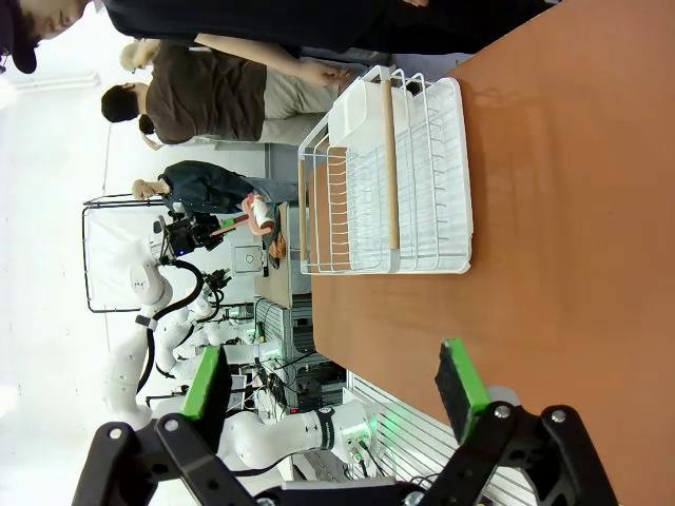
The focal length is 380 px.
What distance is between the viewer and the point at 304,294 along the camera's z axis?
2.01 meters

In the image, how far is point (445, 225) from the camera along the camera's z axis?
24.46 inches

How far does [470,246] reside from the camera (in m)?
0.57

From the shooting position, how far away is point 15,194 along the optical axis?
230.2 cm

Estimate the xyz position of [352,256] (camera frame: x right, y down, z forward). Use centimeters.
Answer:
(3.8, -1.0, 99.0)

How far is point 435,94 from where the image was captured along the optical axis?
0.62 meters

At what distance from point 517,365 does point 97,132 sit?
131.48 inches

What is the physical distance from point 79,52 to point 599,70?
3.59m

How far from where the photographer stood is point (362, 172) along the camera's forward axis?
0.94 meters

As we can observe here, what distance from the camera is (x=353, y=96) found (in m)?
0.62

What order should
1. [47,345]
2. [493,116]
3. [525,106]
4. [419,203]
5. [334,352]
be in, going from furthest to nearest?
[47,345] > [334,352] > [419,203] > [493,116] > [525,106]

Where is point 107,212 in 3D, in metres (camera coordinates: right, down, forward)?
(-1.843, -0.383, 2.646)

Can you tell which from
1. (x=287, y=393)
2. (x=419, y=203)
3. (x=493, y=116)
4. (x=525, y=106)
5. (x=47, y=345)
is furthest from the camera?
(x=47, y=345)

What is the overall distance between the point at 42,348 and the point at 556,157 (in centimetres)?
339.3

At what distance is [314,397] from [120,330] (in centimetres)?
170.1

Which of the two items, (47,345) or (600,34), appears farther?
(47,345)

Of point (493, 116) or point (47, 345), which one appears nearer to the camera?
point (493, 116)

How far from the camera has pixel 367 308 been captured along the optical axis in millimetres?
928

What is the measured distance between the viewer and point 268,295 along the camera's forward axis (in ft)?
7.59

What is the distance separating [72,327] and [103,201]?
3.403 feet

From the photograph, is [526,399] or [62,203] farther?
[62,203]

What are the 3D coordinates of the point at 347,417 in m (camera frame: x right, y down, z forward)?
(0.026, 0.442, 1.011)

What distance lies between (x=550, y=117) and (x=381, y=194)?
46.5 centimetres
